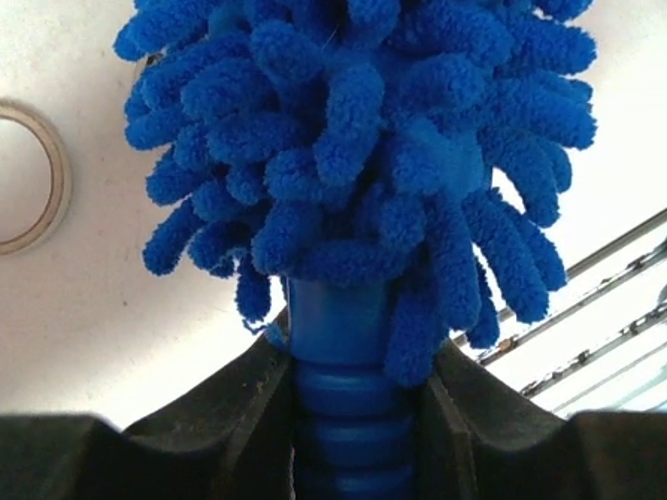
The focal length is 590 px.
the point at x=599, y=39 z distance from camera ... 32.8 cm
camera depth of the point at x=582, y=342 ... 33.5 cm
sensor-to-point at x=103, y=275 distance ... 37.0 cm
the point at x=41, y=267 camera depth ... 37.4 cm
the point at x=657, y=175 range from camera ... 32.6 cm
